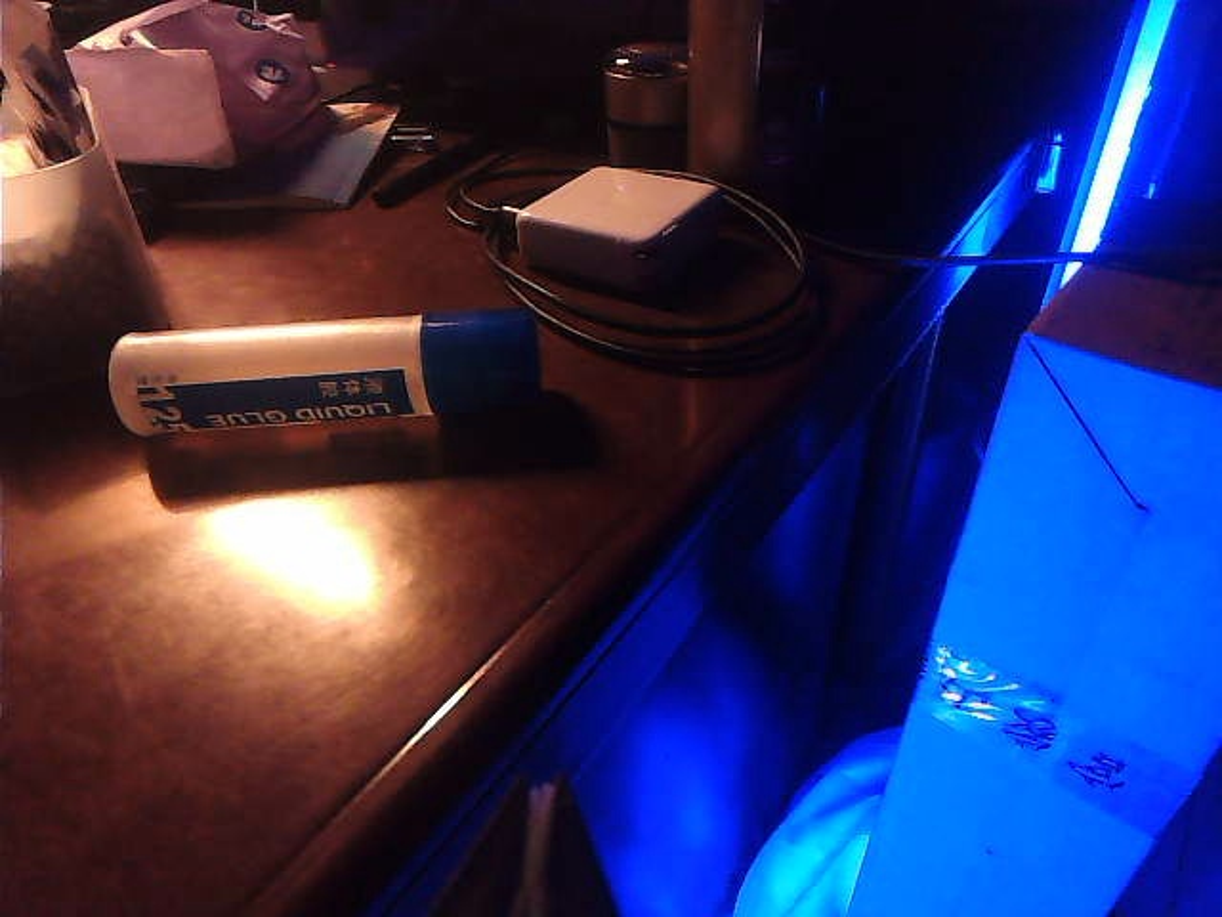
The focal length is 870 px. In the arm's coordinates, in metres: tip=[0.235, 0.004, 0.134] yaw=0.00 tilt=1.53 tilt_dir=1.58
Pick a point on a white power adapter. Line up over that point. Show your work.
White power adapter: at (621, 224)
Where the gripper would land: below the picture
Gap right in the picture ≈ -0.002 m
Gap up in the picture ≈ 0.342 m
Picture right, in the arm's axes = (cos(yaw), sin(yaw)) = (cos(0.00), sin(0.00)) = (1.000, 0.000)
Picture up, in the arm's axes = (-sin(yaw), cos(yaw)) = (0.000, 1.000)
Move = gap right × picture right + gap up × picture up = -0.002 × (1.000, 0.000) + 0.342 × (0.000, 1.000) = (-0.002, 0.342) m
New position = tip + move = (0.235, 0.004) + (-0.002, 0.342) = (0.233, 0.346) m
Length of the move = √((-0.002)² + 0.342²) = 0.342 m
Already lined up (within 0.02 m)? 0.342 ≥ 0.02, so no
